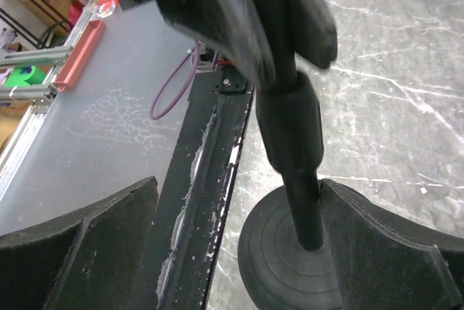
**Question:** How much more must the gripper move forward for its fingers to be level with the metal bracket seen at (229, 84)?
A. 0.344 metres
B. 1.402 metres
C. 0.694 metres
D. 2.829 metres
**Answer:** A.

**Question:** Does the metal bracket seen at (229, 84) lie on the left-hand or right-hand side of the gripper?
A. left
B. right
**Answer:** A.

